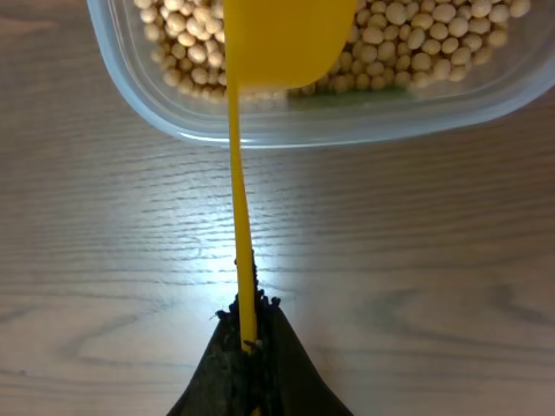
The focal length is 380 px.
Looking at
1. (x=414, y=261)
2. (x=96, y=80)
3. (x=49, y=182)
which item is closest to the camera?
(x=96, y=80)

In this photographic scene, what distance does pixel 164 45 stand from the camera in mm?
139

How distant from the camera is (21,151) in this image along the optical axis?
8.27 inches

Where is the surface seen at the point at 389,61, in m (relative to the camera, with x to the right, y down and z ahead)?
(0.043, -0.057, 0.151)

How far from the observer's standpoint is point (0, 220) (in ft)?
0.752

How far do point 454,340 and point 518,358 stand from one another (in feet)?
0.159

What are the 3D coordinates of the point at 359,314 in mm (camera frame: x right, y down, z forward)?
(55, 73, 262)

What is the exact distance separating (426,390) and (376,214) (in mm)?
156

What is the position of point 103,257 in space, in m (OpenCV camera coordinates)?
(-0.117, 0.033, 0.241)

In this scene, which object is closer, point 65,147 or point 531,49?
point 531,49

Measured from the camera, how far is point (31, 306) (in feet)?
0.851

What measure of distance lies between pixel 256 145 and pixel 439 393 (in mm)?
258

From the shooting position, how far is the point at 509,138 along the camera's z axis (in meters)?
0.211

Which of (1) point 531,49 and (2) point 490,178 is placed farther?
(2) point 490,178

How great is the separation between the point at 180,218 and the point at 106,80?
0.295 ft

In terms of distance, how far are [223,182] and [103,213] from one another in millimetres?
81

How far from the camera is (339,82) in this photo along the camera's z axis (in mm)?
151

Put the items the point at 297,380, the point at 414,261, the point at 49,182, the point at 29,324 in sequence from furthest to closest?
the point at 29,324 → the point at 414,261 → the point at 49,182 → the point at 297,380

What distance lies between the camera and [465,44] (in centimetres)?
14.5

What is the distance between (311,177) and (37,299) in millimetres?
215

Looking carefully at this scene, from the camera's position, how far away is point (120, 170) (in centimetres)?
21.6

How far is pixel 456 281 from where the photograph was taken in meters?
0.250

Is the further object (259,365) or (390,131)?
(390,131)
